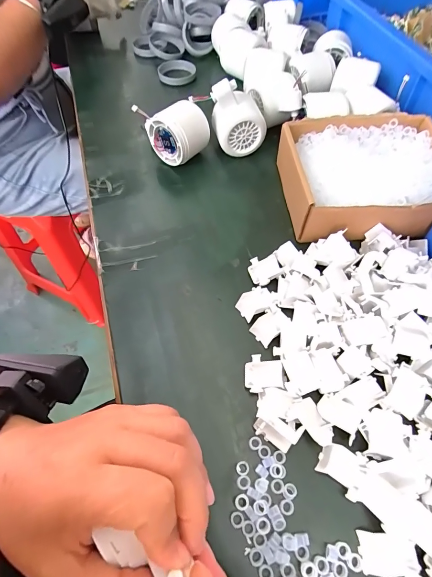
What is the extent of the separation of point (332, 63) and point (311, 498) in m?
0.516

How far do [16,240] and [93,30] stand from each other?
25.38 inches

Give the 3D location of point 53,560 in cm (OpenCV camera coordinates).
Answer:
(-7.7, 12.9, 15.1)

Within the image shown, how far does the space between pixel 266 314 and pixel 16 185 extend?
58.7cm

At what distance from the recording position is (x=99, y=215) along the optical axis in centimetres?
35.2

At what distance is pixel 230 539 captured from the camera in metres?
0.205

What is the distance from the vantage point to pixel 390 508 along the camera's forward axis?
206mm

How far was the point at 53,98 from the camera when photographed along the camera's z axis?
628 mm

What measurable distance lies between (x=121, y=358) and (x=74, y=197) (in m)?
0.484

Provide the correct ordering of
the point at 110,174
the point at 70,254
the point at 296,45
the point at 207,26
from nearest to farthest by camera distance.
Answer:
the point at 110,174 < the point at 296,45 < the point at 207,26 < the point at 70,254

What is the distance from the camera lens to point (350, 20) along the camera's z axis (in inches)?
19.96

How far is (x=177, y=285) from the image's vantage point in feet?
0.999

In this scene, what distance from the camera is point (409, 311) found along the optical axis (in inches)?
10.58

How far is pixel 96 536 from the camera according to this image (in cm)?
15.8

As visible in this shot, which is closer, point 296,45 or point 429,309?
point 429,309

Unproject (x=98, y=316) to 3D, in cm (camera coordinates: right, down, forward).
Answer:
(-40.0, 9.5, 108.6)

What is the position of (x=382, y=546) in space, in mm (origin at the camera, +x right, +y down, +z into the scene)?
(104, 160, 199)

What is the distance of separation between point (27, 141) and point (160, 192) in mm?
414

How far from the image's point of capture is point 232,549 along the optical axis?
0.664ft

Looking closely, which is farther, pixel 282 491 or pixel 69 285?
pixel 69 285

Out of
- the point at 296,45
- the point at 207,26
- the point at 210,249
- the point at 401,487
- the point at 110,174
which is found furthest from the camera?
the point at 207,26

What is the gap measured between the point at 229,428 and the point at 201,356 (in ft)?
0.198

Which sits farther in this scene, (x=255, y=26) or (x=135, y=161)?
(x=255, y=26)
